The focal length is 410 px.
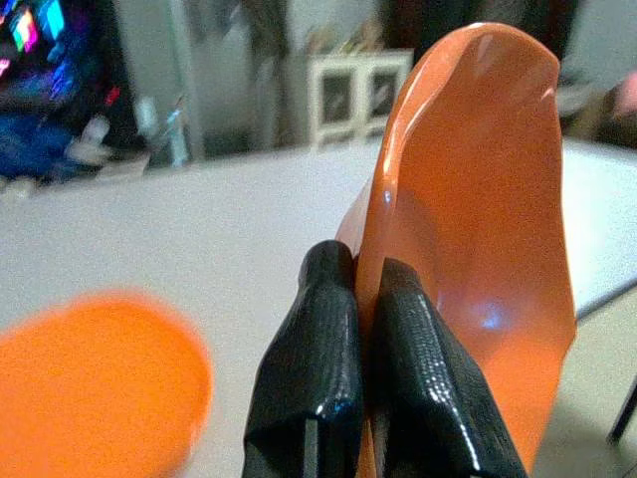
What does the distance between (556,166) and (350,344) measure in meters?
0.16

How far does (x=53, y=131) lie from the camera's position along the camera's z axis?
2.959ft

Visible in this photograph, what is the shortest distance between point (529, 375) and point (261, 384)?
0.18 meters

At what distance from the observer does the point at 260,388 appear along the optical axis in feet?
0.21

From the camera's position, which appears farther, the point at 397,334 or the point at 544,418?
the point at 544,418

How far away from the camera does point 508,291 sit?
0.20 metres

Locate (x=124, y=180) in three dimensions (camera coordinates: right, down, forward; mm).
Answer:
(-425, -133, 863)

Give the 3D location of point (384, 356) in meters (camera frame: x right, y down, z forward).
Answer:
(0.010, 0.019, 0.067)

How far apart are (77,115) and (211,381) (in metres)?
0.94

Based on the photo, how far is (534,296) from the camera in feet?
0.67

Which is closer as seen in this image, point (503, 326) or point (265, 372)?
point (265, 372)

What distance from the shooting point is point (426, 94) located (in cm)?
9.1

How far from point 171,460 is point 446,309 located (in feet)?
0.67

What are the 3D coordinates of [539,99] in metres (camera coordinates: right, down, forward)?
(0.086, -0.057, 0.158)

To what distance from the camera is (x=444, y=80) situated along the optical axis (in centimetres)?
9.6

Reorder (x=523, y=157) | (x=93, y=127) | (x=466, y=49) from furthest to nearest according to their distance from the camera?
(x=93, y=127) > (x=523, y=157) > (x=466, y=49)

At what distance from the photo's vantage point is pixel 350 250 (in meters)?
0.09

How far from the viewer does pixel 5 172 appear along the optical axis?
0.81m

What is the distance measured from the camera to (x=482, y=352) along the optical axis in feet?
0.65

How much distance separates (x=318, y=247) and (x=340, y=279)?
15 mm

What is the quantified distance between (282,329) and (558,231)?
0.17 meters

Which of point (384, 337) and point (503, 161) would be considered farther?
point (503, 161)

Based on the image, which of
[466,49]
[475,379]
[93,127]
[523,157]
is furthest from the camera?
[93,127]
